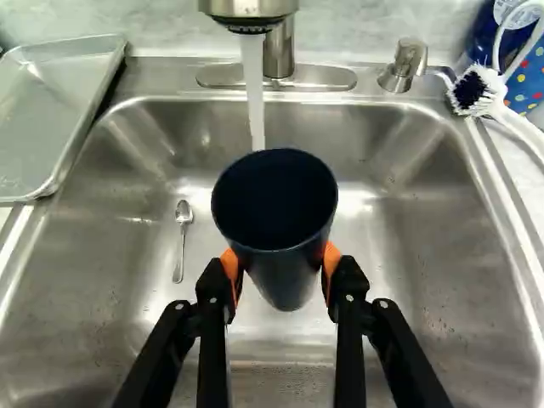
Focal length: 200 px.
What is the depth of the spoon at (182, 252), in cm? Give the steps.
True size: about 16.9 cm
Opposite edges: (181, 281), (185, 200)
Apparent size = sqrt((185 - 181)^2 + (281 - 200)^2) = 81 px
Distance = focal length * true size / apparent size = 200 * 16.9 / 81 = 41.7 cm
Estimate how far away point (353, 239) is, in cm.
43.8
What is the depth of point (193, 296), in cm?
39.4
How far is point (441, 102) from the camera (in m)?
0.320
